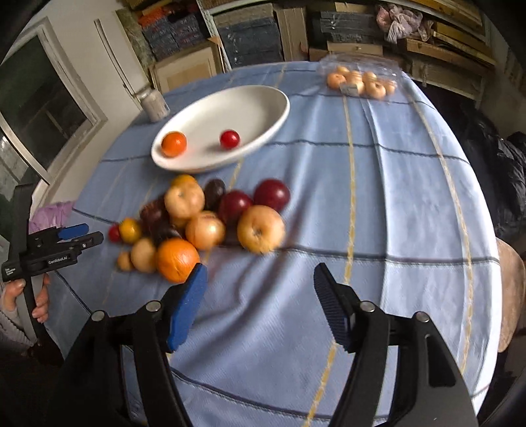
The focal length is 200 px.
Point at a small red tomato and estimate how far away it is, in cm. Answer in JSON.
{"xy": [229, 139], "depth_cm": 27.3}
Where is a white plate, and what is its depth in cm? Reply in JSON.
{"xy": [237, 108], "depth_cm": 36.8}
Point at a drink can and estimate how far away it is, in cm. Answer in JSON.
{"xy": [154, 105], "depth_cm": 42.5}
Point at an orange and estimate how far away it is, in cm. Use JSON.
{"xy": [178, 259], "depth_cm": 18.2}
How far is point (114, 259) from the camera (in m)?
0.253
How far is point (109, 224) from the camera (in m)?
0.299
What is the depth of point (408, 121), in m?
0.255
